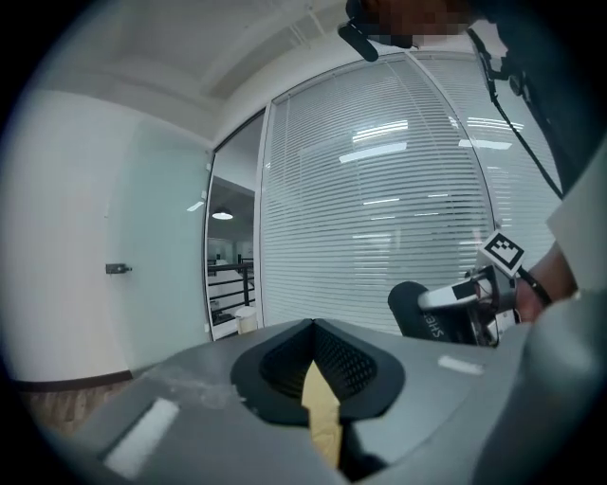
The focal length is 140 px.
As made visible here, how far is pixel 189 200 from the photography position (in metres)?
1.174

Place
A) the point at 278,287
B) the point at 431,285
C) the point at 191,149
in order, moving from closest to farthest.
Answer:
the point at 431,285, the point at 278,287, the point at 191,149

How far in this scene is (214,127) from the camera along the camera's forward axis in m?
1.345

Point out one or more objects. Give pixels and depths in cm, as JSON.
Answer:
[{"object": "white blinds", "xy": [379, 189], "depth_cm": 53.5}]

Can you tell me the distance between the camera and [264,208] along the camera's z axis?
32.30 inches

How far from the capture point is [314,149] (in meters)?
0.688

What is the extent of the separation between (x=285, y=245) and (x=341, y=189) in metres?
0.389

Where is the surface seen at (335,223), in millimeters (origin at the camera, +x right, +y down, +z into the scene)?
(131, -92, 623)

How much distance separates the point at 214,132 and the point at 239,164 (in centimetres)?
58.1

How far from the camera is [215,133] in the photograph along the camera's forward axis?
4.466 feet

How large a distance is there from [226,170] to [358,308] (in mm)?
2158

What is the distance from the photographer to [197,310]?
1.168 meters

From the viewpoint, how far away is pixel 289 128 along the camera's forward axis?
779mm

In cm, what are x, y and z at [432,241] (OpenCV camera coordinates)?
(46.9, -1.0, 43.1)

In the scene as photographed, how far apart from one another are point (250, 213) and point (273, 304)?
222.1cm

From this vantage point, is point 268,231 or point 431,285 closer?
point 431,285

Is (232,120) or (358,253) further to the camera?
(232,120)

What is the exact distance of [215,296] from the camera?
152.3cm
